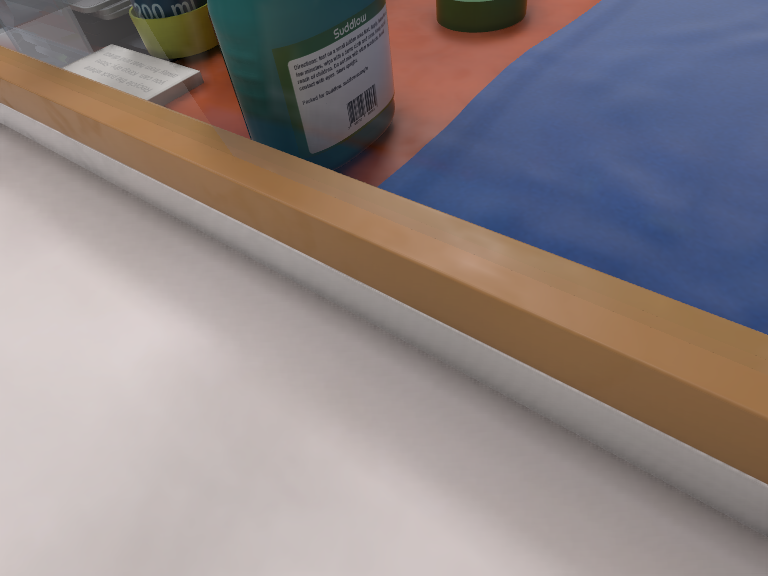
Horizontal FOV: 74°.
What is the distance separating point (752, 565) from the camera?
12.6 centimetres

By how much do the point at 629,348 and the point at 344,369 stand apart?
93 mm

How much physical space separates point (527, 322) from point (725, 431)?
4.9 cm

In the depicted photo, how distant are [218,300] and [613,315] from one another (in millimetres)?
148

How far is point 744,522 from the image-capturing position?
0.13m

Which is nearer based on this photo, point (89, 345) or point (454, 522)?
point (454, 522)

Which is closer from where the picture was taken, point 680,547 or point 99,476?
point 680,547

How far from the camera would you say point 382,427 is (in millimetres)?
161

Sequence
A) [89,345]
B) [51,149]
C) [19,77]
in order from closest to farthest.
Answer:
[89,345] → [19,77] → [51,149]

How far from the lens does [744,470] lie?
0.12m

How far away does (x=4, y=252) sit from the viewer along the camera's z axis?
0.24 metres

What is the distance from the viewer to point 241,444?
0.16 m

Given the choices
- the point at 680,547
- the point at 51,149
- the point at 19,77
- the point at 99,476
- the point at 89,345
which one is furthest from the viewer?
the point at 51,149

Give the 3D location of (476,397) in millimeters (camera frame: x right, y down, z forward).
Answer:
(30, 35, 165)

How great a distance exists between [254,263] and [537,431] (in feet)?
0.43

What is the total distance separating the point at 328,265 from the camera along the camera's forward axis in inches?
7.09

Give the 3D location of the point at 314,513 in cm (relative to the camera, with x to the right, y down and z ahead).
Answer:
(-2.0, 6.4, 14.6)

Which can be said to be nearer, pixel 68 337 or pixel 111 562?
pixel 111 562

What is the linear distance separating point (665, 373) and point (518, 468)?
0.175 ft

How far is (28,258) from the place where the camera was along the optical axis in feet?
0.78

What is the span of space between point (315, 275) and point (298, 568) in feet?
0.32

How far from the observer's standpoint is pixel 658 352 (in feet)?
0.39

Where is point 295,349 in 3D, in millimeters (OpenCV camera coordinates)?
(-32, 22, 186)
